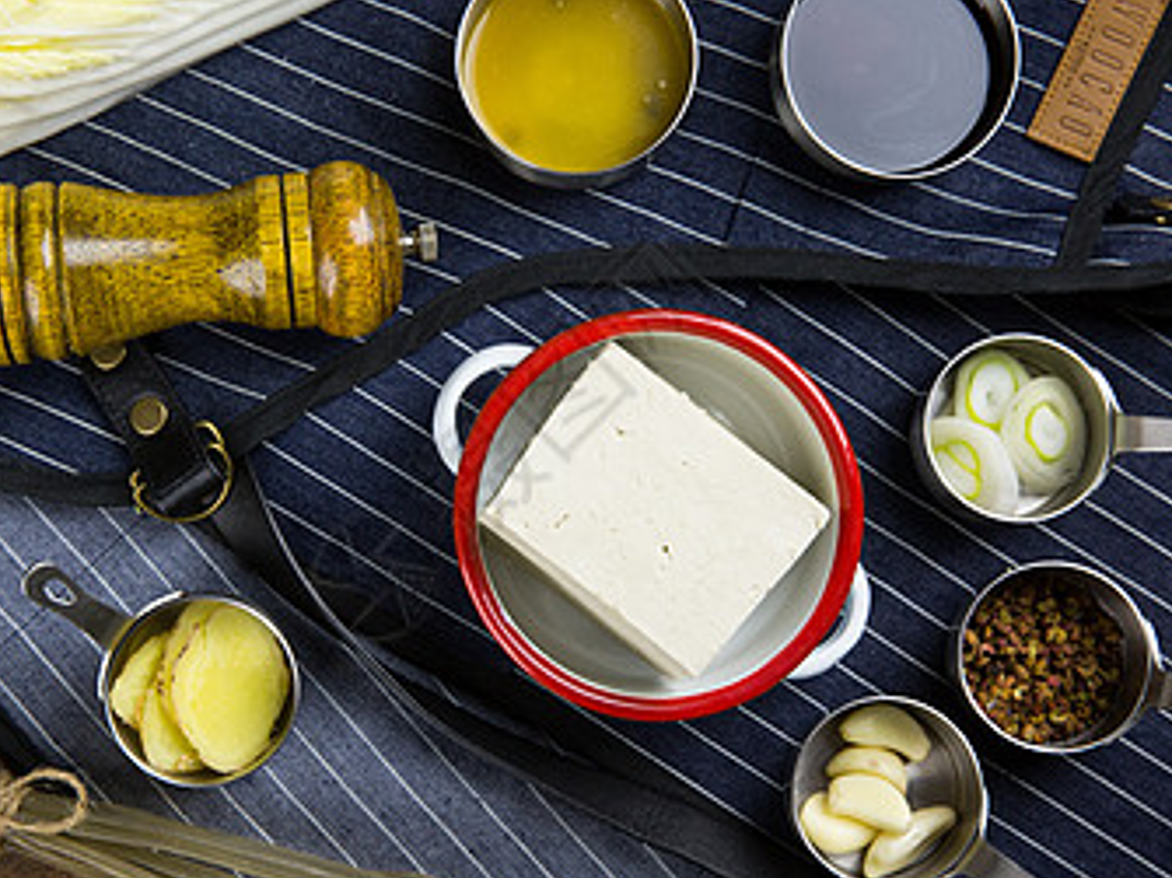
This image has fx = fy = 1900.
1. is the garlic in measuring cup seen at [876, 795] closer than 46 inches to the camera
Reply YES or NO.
YES
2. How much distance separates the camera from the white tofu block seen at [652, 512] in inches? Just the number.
23
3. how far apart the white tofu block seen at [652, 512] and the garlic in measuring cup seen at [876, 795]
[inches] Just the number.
5
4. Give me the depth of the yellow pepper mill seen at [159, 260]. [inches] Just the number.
24
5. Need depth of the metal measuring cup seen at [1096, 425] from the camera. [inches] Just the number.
25
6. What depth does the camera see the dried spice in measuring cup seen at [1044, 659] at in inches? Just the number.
25
